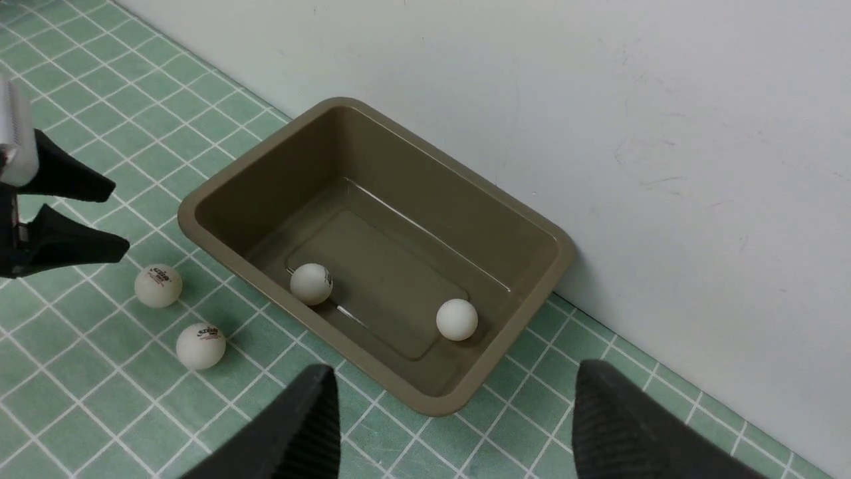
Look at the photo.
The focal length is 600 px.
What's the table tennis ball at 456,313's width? 3.9 cm.
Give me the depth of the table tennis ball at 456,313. 56.6 cm.
